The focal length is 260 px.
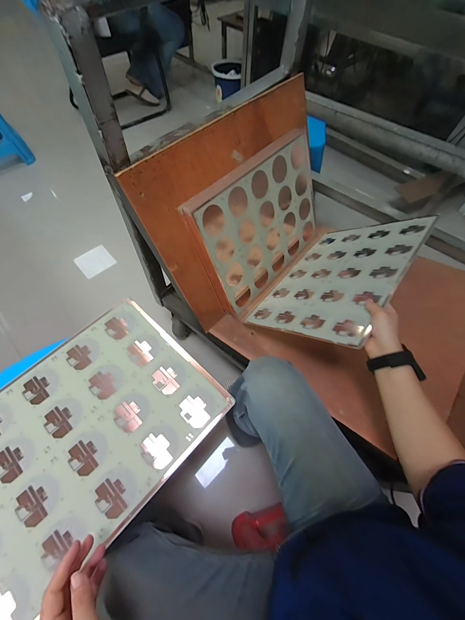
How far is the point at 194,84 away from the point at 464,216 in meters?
2.288

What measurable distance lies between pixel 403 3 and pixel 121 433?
2008 mm

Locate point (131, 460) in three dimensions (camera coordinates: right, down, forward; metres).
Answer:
(-0.168, 0.250, 0.428)

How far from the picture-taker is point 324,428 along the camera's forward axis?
0.466 metres

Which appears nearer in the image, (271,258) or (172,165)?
(172,165)

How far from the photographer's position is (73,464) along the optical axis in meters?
0.421

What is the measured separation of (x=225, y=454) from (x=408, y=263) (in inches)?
60.72

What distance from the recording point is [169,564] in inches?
15.43

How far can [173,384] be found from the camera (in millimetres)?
490

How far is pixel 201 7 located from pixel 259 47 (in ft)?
3.757

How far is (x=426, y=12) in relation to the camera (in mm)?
1119

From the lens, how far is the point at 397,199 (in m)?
1.239

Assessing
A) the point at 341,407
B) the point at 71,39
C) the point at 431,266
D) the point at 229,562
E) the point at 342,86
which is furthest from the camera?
the point at 342,86

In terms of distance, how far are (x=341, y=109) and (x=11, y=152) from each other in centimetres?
176.4

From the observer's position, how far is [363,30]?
1.356 m

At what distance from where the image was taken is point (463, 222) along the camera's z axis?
1.405m

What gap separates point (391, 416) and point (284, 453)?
0.195m

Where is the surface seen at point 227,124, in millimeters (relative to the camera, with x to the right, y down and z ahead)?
(-11, -412, 573)

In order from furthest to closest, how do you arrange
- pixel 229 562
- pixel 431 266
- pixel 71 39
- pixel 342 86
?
pixel 342 86, pixel 431 266, pixel 229 562, pixel 71 39

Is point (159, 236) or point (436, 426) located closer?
point (436, 426)

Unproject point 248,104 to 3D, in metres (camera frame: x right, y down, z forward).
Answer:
(0.037, -0.474, 0.593)

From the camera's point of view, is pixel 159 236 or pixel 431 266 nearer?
pixel 159 236

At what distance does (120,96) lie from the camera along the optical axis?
1724 mm
